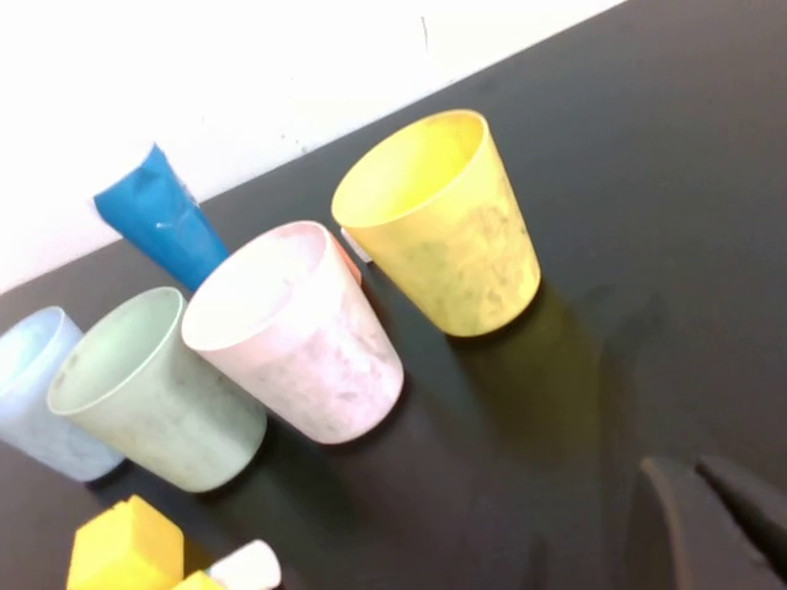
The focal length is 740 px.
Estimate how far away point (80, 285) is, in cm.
64.9
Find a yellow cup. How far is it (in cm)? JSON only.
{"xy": [427, 202], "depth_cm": 28.0}
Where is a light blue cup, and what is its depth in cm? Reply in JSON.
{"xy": [33, 349], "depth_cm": 38.8}
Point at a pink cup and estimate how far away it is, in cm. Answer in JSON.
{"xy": [283, 318], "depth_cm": 27.7}
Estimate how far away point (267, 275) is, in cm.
34.7
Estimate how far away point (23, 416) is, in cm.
36.4
